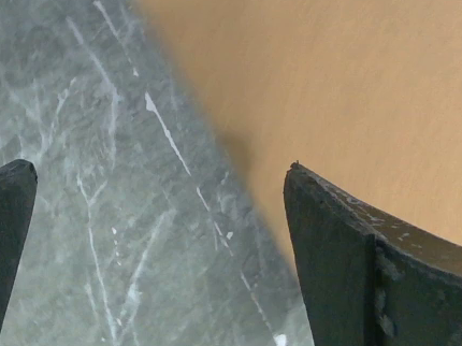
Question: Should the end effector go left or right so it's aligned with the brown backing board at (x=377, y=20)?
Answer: Right

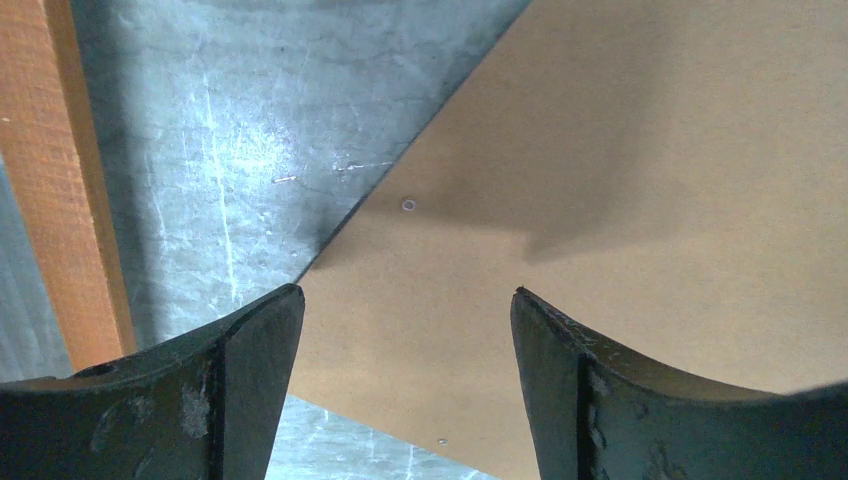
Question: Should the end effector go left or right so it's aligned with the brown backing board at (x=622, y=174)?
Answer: Right

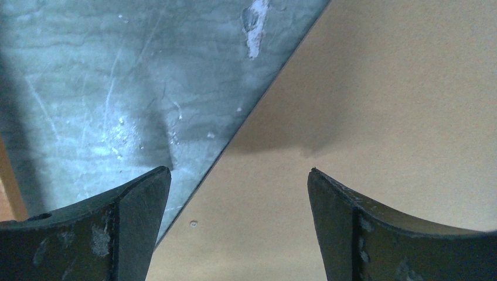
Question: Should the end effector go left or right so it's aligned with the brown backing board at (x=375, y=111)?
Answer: Right

